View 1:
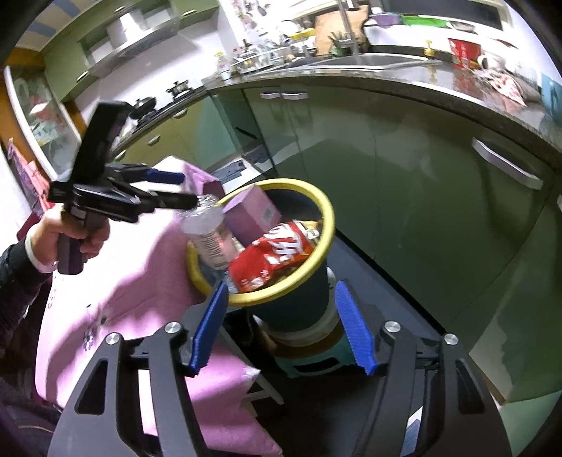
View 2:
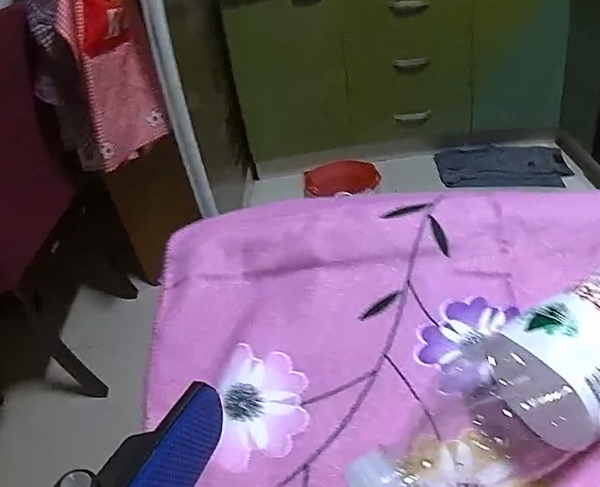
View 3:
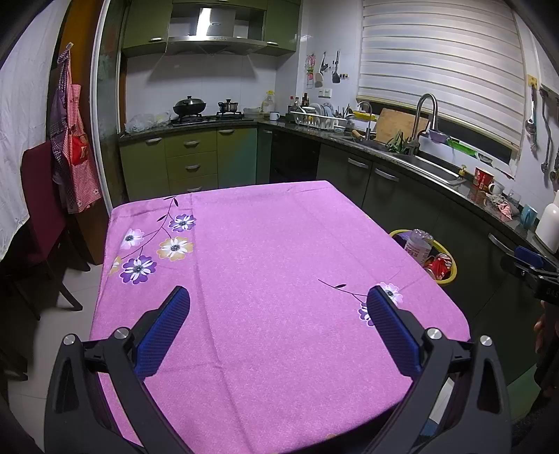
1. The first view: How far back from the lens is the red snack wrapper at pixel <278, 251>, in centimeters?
25.6 cm
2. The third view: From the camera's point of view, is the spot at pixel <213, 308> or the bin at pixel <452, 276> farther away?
the bin at pixel <452, 276>
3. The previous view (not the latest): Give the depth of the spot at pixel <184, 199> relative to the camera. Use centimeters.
125.1 cm
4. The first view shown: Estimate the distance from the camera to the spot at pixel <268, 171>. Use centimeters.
150.6 cm
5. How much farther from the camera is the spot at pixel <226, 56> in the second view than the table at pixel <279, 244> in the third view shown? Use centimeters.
116.3 cm
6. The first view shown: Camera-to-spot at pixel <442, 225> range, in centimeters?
40.4 cm
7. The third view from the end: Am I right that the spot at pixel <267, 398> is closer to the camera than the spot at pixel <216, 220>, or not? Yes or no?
no
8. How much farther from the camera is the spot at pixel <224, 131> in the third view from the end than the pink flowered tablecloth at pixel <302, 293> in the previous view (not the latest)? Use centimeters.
155.5 cm
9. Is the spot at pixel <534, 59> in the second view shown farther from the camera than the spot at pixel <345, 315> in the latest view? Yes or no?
yes
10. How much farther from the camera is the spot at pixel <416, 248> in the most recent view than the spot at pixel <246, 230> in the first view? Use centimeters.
9.6 cm
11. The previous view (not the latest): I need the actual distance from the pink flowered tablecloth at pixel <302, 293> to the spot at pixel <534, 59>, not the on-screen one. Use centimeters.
165.1 cm
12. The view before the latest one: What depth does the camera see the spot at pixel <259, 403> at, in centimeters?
22.8 cm
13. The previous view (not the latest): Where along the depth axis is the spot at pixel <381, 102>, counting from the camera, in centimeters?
162.9 cm
